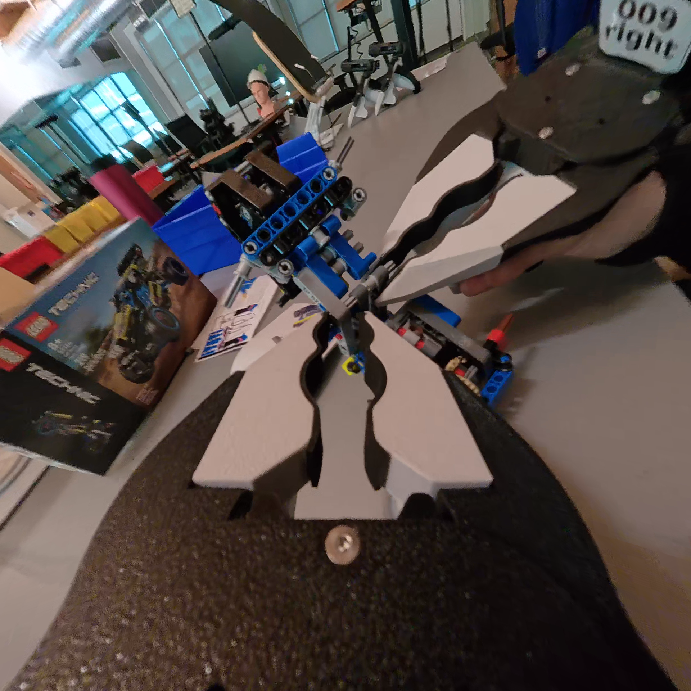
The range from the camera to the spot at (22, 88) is 4718mm.
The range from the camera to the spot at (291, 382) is 91mm.
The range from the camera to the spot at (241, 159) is 3105mm.
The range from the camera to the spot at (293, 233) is 132mm.
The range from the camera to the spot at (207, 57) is 4969mm.
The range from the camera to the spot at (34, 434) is 237mm.
